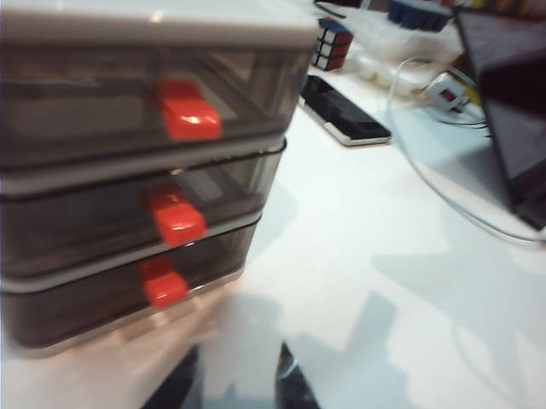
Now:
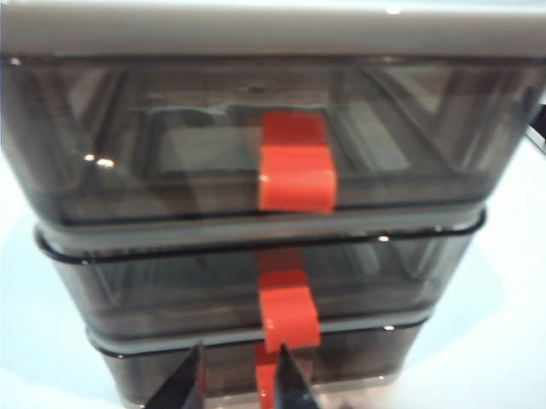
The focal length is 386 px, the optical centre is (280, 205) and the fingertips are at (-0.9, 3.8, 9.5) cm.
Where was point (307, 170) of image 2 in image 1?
[200, 114]
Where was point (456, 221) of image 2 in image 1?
[271, 146]
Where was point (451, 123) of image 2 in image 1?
[259, 86]
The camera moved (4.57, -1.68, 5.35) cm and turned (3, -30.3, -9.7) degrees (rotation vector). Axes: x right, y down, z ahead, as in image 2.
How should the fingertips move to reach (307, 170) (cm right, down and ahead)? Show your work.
Match in image 1: (200, 114)
Lens distortion: small
With the camera's turn undone = (200, 114) rotated by (-3, 30.3, 9.7) degrees = (424, 138)
Shift in x = 424 − 307 = 117 px
Pixels from centre = 424 − 280 = 144 px
Depth = (focal length × move right − pixels from centre × move ahead) ÷ shift = (386 × 4.57 − 144 × 5.35) ÷ 117 = (1764.02 − 770.4) ÷ 117 = 993.62 ÷ 117 = 8.5 cm
Right of the camera = (x − centre x) × depth ÷ focal length = (307 − 280) × 8.5 ÷ 386 = 0.6 cm
Down from the camera = (y − centre y) × depth ÷ focal length = (170 − 205) × 8.5 ÷ 386 = -0.8 cm
Offset = (right, down, depth) − fingertips = (0.6, -0.8, 8.5) − (-0.9, 3.8, 9.5) = (1.5, -4.6, -1.0) cm
Between the fingers? no
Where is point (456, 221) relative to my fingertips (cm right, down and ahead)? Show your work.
Match in image 1: (271, 146)
Lens distortion: small
With the camera's turn undone = (271, 146) rotated by (-3, 30.3, 9.7) degrees = (502, 178)
Shift in x = 502 − 456 = 46 px
Pixels from centre = 502 − 280 = 222 px
Depth = (focal length × move right − pixels from centre × move ahead) ÷ shift = (386 × 4.57 − 222 × 5.35) ÷ 46 = (1764.02 − 1187.7) ÷ 46 = 576.32 ÷ 46 = 12.5 cm
Right of the camera = (x − centre x) × depth ÷ focal length = (456 − 280) × 12.5 ÷ 386 = 5.7 cm
Down from the camera = (y − centre y) × depth ÷ focal length = (221 − 205) × 12.5 ÷ 386 = 0.5 cm
Offset = (right, down, depth) − fingertips = (5.7, 0.5, 12.5) − (-0.9, 3.8, 9.5) = (6.6, -3.3, 3.0) cm
Between the fingers? no
